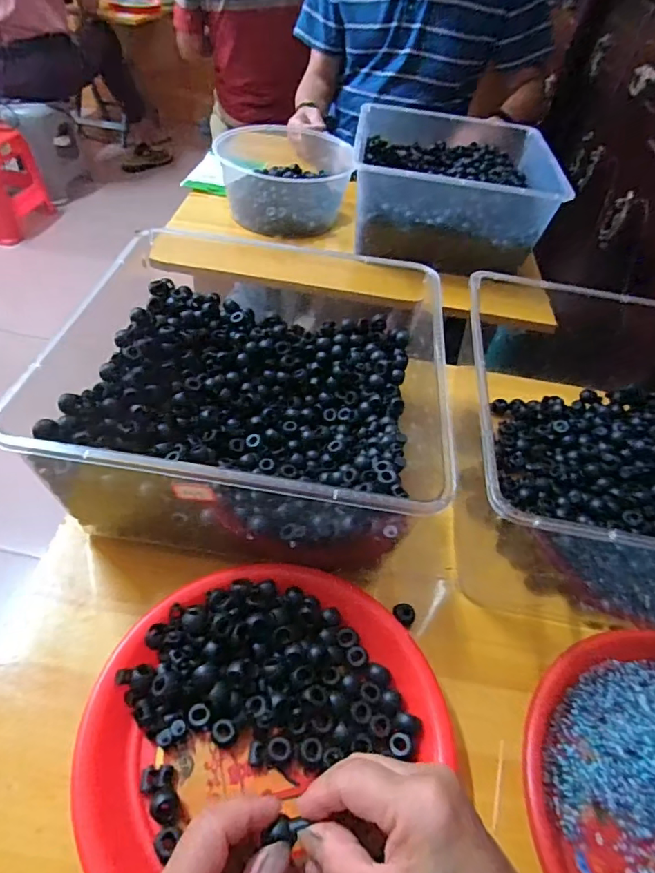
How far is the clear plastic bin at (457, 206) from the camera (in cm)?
82.5
